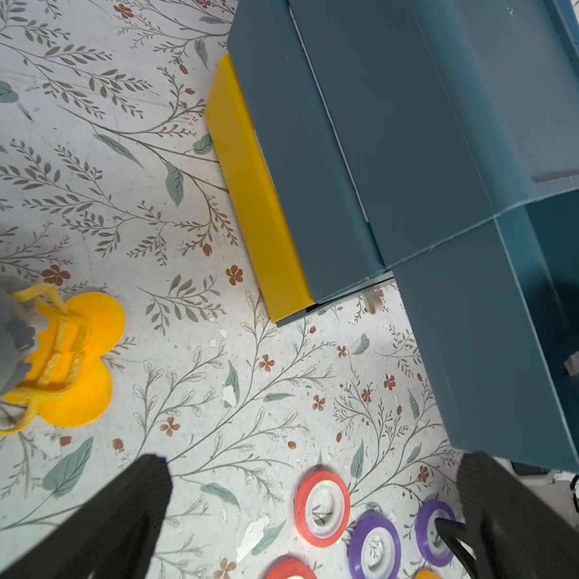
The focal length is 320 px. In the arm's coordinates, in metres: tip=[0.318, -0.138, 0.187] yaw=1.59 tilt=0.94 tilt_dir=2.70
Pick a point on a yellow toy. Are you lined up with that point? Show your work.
Yellow toy: at (67, 361)
Going straight down, the gripper lands at: (196, 433)
Error right in the image ≈ -0.085 m
Error up in the image ≈ 0.043 m
Image right, in the arm's axes = (cos(yaw), sin(yaw)) = (cos(1.59), sin(1.59)) = (-0.019, 1.000)
Image up, in the arm's axes = (-sin(yaw), cos(yaw)) = (-1.000, -0.019)
Move = error right × image right + error up × image up = -0.085 × (-0.019, 1.000) + 0.043 × (-1.000, -0.019) = (-0.041, -0.086) m
New position = tip + move = (0.318, -0.138) + (-0.041, -0.086) = (0.277, -0.224) m
Distance to move = √((-0.041)² + (-0.086)²) = 0.095 m
Lined up (within 0.02 m)? 0.095 ≥ 0.02, so no
